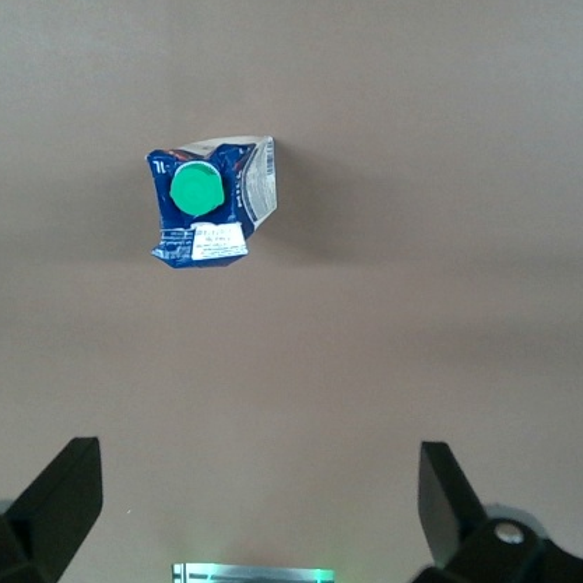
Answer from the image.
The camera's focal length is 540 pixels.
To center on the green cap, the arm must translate left.
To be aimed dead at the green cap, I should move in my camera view up.
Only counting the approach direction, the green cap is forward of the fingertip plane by 18.4 cm.
